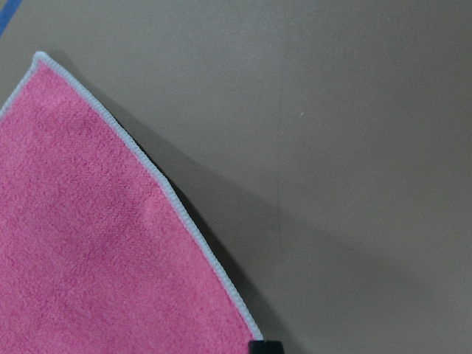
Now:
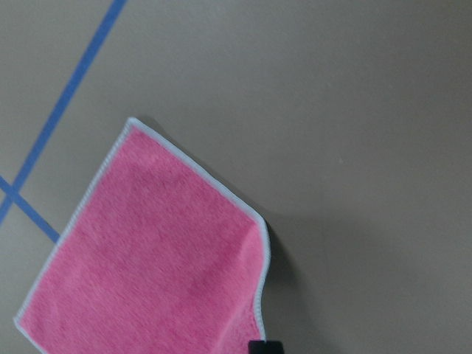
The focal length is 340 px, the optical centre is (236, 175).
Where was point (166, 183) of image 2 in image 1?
[71, 128]
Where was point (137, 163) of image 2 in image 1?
[41, 103]
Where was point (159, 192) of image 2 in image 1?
[63, 139]
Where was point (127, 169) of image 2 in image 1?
[30, 110]
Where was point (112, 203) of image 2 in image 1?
[10, 150]
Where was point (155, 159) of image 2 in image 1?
[62, 100]
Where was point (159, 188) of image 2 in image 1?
[64, 134]
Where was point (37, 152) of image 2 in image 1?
out of view
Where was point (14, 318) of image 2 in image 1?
out of view
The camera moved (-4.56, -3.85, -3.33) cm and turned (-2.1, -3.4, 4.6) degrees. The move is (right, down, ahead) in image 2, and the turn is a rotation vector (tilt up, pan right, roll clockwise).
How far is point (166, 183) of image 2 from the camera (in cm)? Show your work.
In image 1: (71, 128)
Lens distortion: small
Corrected for the turn = (71, 128) rotated by (2.1, 3.4, -4.6) degrees = (91, 129)
Shift in x = 91 - 166 = -75 px
Pixels from centre = 91 - 236 = -145 px
Depth = (focal length * move right - pixels from centre * move ahead) / shift = (340 * (-4.56) - (-145) * (-3.33)) / (-75) = (-1550.4 - 482.85) / (-75) = -2033.25 / (-75) = 27.1 cm
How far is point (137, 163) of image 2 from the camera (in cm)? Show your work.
In image 1: (41, 103)
Lens distortion: small
Corrected for the turn = (41, 103) rotated by (2.1, 3.4, -4.6) degrees = (60, 107)
Shift in x = 60 - 137 = -77 px
Pixels from centre = 60 - 236 = -176 px
Depth = (focal length * move right - pixels from centre * move ahead) / shift = (340 * (-4.56) - (-176) * (-3.33)) / (-77) = (-1550.4 - 586.08) / (-77) = -2136.48 / (-77) = 27.7 cm
